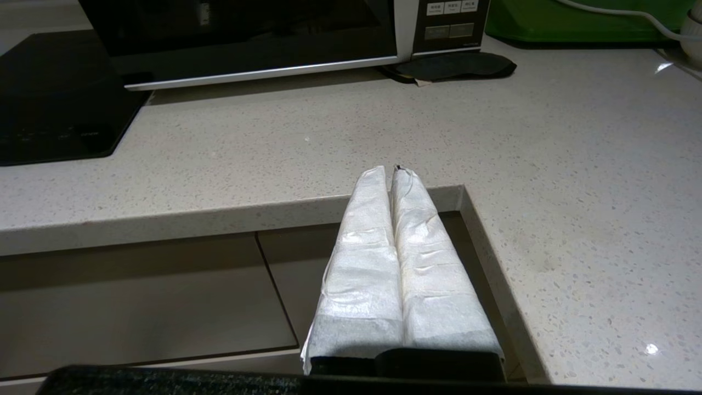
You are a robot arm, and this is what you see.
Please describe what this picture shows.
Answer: The picture shows a gripper with two fingers wrapped in white material in front of a pale speckled countertop, on which there are a microwave, a black glossy panel, a dark cloth-like item and a green object.
Not the pixel distance, the real one: how far is the microwave near <246, 39> from the spot at <432, 46>?
Answer: 235 mm.
What distance is the microwave near <246, 39> from the camera at?
Answer: 415 mm.
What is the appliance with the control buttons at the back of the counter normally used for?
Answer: It is normally used for heating or cooking food.
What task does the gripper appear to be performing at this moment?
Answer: No definite task is evident, as the gripper is simply positioned with its fingers together at the edge of a kitchen counter.
Estimate the distance that separates the spot near <466, 198> and the spot at <390, 103>.
Answer: 175 mm.
Find the depth of the spot at <697, 184>.
Answer: 316 mm.
